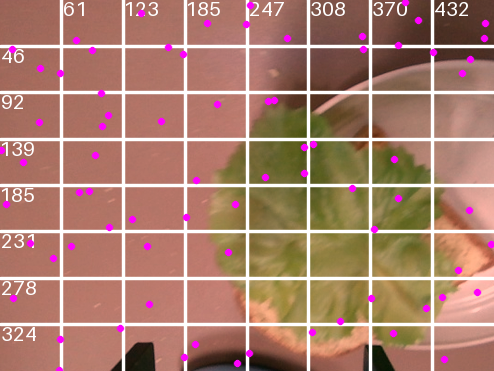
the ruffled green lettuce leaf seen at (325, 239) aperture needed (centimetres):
10.4
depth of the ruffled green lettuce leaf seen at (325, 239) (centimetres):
13.1
